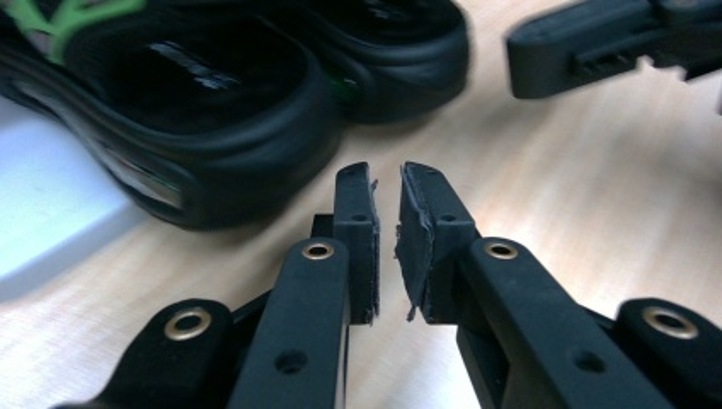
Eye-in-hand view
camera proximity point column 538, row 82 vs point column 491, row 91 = Point column 538, row 82.
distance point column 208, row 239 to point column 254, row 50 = 0.066 m.
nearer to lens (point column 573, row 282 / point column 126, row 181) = Point column 126, row 181.
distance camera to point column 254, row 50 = 0.119 m.
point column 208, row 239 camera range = 0.129 m.
